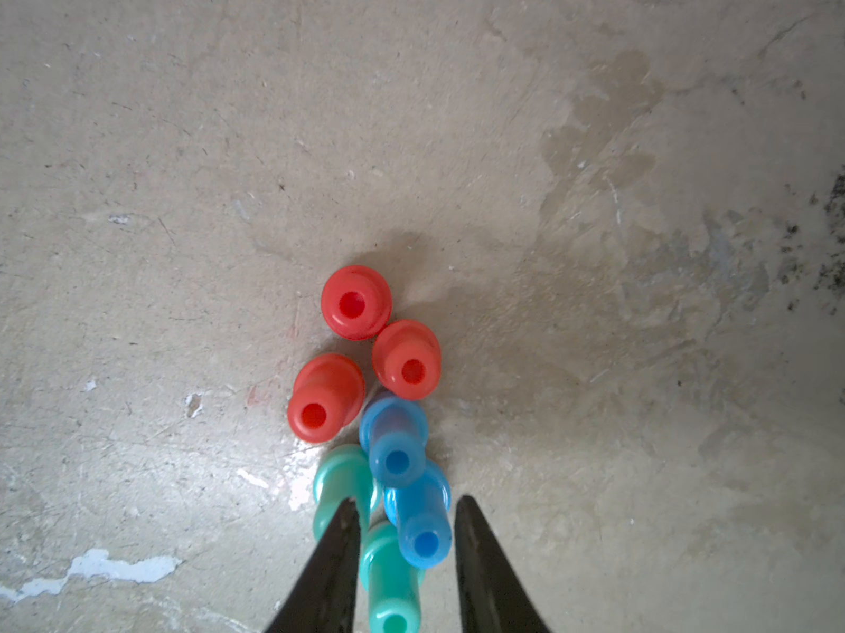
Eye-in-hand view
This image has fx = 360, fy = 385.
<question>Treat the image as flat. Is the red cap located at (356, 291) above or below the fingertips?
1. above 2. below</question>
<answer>1</answer>
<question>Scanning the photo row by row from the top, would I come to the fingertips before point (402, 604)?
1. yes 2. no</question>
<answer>1</answer>
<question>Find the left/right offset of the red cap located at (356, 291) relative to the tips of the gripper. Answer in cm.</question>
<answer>1.6 cm left.</answer>
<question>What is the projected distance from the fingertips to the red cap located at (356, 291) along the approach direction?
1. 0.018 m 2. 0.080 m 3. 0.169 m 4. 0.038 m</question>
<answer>4</answer>
